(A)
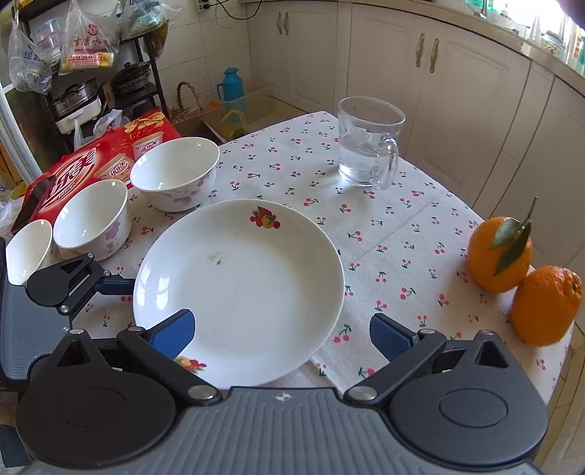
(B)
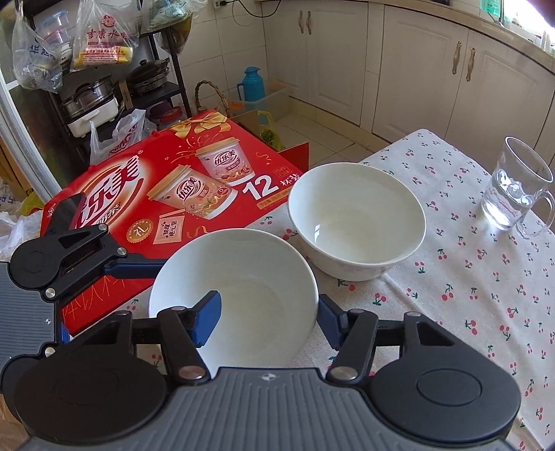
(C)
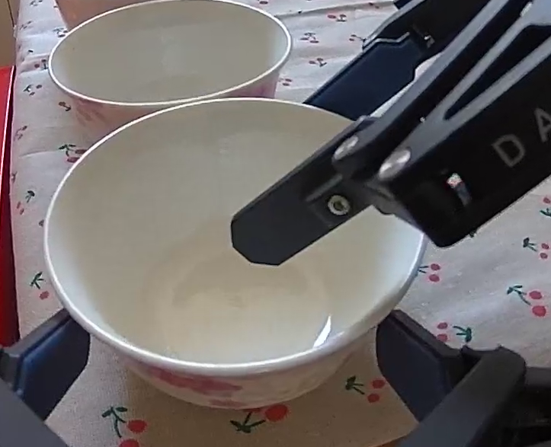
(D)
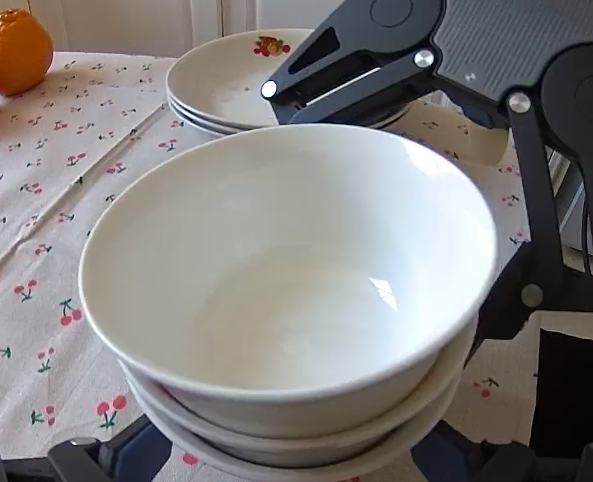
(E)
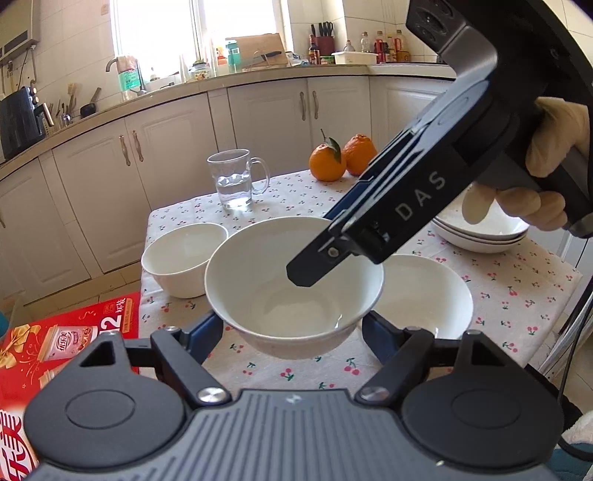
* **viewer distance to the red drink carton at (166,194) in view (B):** 34 centimeters
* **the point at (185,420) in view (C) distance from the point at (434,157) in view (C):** 12 centimeters
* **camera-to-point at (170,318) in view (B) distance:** 9 centimeters
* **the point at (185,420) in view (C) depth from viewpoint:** 17 centimeters
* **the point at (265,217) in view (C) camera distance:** 14 centimeters
